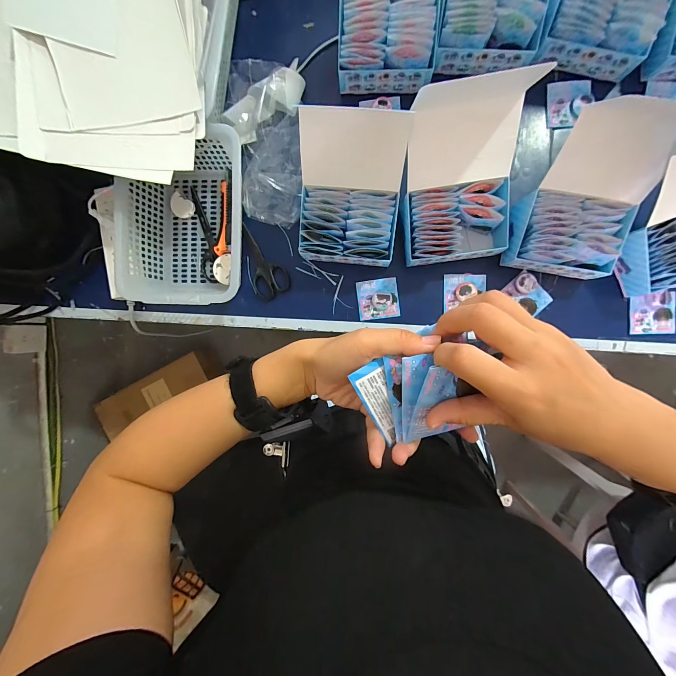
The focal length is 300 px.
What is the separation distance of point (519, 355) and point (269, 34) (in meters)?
0.69

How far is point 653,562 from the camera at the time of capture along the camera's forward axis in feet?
1.96

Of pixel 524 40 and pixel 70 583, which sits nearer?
pixel 70 583

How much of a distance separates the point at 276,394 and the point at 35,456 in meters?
1.30

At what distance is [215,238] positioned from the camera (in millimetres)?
520

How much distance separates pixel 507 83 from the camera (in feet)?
1.18

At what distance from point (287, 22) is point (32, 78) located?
1.328ft

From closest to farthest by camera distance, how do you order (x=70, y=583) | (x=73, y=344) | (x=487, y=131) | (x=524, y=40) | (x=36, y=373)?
1. (x=70, y=583)
2. (x=487, y=131)
3. (x=524, y=40)
4. (x=36, y=373)
5. (x=73, y=344)

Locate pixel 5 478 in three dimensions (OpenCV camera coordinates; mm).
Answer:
(-1065, 449, 946)

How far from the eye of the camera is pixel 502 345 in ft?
0.54

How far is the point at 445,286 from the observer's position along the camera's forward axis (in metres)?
0.50

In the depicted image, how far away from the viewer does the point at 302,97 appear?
0.51 m

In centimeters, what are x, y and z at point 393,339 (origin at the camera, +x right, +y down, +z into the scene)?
(3.7, 0.1, 19.8)

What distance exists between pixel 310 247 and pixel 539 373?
0.38 metres

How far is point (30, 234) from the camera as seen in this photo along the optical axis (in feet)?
1.58

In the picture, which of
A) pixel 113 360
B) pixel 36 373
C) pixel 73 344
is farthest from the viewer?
pixel 113 360

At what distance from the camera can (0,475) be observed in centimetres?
93.1

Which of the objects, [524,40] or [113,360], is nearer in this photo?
[524,40]

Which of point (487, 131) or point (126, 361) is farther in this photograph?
point (126, 361)

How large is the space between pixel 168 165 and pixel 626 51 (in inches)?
26.70

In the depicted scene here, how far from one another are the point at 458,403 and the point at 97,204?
645 millimetres

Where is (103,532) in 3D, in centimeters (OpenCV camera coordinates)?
(-15.8, 13.1, 19.8)

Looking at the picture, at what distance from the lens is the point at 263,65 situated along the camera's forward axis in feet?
1.52
